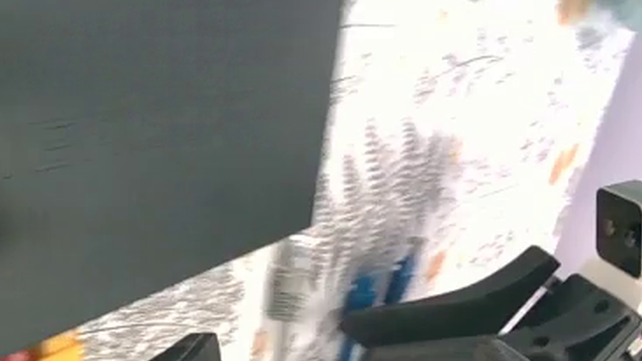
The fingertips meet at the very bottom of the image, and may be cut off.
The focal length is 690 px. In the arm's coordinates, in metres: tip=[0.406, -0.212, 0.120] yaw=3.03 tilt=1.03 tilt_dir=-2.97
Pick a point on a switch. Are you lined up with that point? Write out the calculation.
Switch: at (51, 106)
Going straight down, the gripper lands at: (119, 254)
Error right in the image ≈ -0.009 m
Error up in the image ≈ 0.044 m
Image right, in the arm's axes = (cos(yaw), sin(yaw)) = (cos(3.03), sin(3.03)) = (-0.994, 0.111)
Image up, in the arm's axes = (-sin(yaw), cos(yaw)) = (-0.111, -0.994)
Move = error right × image right + error up × image up = -0.009 × (-0.994, 0.111) + 0.044 × (-0.111, -0.994) = (0.004, -0.045) m
New position = tip + move = (0.406, -0.212) + (0.004, -0.045) = (0.410, -0.257) m
Length of the move = √(0.004² + (-0.045)²) = 0.045 m
Lined up (within 0.02 m)? 0.045 ≥ 0.02, so no
